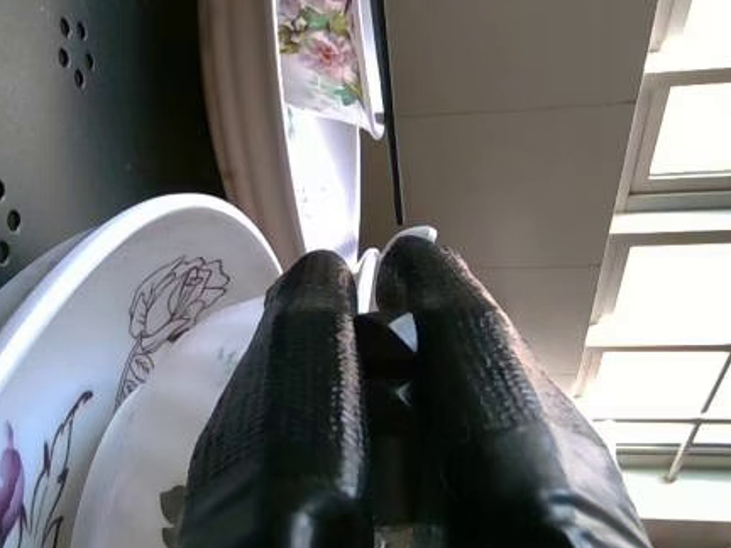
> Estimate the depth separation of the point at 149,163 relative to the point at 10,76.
That's about 6.6 cm.
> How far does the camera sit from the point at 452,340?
Looks like 7.2 cm.
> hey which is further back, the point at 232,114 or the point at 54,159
It's the point at 232,114.
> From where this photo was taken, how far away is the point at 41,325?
It's about 9.5 cm away.
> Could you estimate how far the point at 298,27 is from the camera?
26.6 cm.
